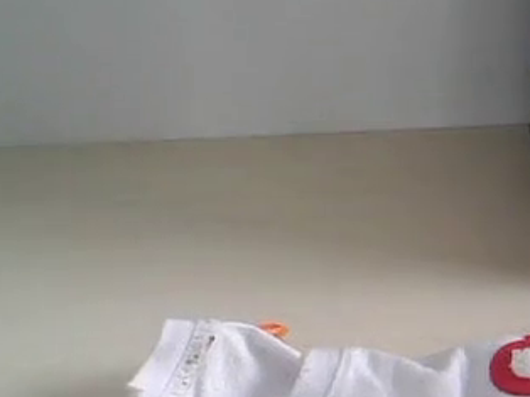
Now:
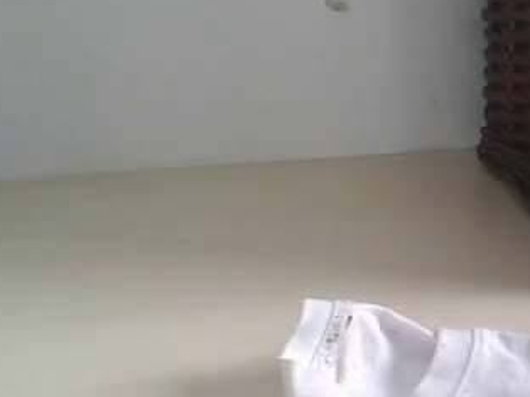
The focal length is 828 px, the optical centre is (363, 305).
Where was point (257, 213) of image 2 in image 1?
[309, 189]
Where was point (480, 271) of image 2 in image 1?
[526, 260]
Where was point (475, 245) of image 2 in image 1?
[522, 232]
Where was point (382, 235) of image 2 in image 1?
[431, 218]
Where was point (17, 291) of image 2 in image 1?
[80, 263]
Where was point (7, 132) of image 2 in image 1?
[70, 98]
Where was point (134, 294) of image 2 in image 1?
[190, 271]
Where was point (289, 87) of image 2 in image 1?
[345, 59]
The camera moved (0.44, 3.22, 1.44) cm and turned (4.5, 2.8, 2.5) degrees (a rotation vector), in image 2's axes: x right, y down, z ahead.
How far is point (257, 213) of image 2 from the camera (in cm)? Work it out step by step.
Match in image 1: (309, 189)
Lens distortion: small
Corrected for the turn = (309, 189) rotated by (-4.5, -2.8, -2.5) degrees = (265, 258)
Disparity in y = 258 - 213 = 45 px
Pixels from centre = 258 - 305 = -47 px
Depth = (focal length * move down - pixels from centre * move ahead) / disparity = (828 * 3.22 - (-47) * 1.44) / 45 = (2666.16 - (-67.68)) / 45 = 2733.84 / 45 = 60.8 cm
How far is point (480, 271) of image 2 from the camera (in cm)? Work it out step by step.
Match in image 1: (526, 260)
Lens distortion: small
Corrected for the turn = (526, 260) rotated by (-4.5, -2.8, -2.5) degrees = (483, 319)
Disparity in y = 319 - 271 = 48 px
Pixels from centre = 319 - 305 = 14 px
Depth = (focal length * move down - pixels from centre * move ahead) / disparity = (828 * 3.22 - 14 * 1.44) / 48 = (2666.16 - 20.16) / 48 = 2646 / 48 = 55.1 cm
